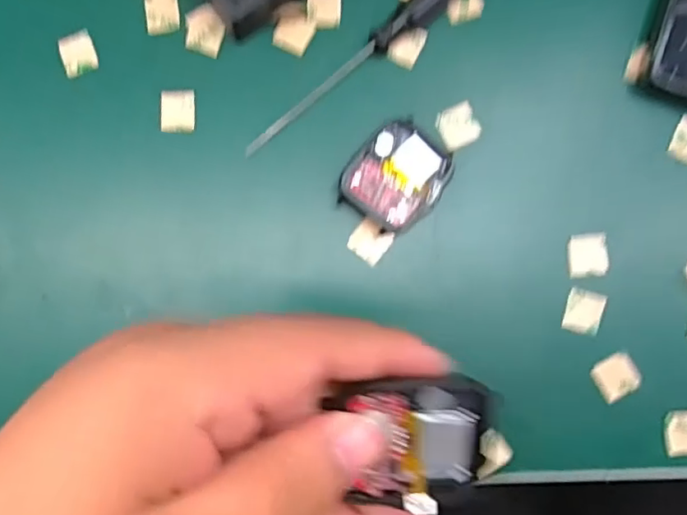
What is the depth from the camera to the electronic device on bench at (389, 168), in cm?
25.2
